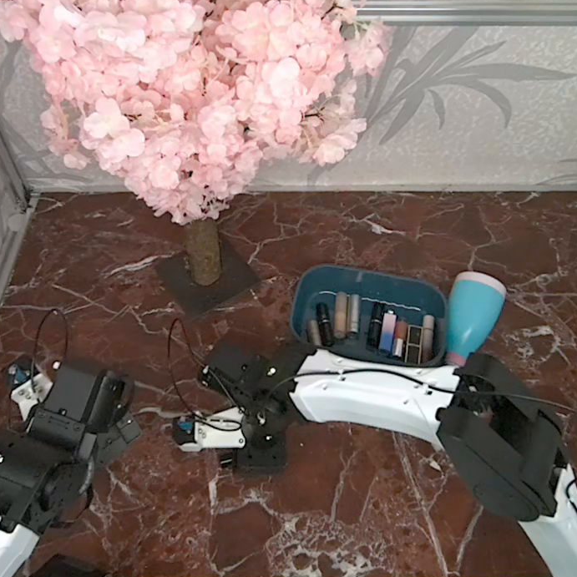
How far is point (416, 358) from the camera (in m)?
0.974
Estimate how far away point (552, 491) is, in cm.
55.7
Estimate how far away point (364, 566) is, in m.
0.801
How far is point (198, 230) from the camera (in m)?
0.964
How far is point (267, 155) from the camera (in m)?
0.754
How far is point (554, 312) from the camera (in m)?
1.056
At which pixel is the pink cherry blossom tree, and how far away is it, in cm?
(240, 43), 67.5 cm
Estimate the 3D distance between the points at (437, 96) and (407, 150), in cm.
13.1
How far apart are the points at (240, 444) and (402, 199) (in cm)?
62.0
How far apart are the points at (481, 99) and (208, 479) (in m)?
0.800
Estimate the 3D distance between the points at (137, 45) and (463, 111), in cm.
76.2
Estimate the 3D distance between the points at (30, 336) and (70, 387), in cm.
51.7
